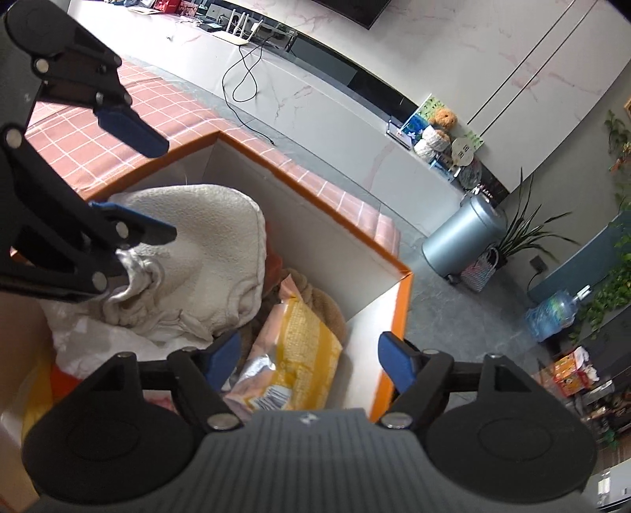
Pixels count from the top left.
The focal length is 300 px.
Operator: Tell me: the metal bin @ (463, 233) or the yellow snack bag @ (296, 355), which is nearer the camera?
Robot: yellow snack bag
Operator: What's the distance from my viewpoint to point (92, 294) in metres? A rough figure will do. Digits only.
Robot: 0.08
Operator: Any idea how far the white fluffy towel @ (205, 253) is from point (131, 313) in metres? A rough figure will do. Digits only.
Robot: 0.06
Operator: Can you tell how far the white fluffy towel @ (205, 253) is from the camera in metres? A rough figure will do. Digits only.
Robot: 0.18
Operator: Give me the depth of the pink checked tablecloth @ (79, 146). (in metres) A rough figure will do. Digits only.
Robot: 0.25
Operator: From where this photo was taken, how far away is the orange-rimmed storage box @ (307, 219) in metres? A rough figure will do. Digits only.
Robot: 0.23
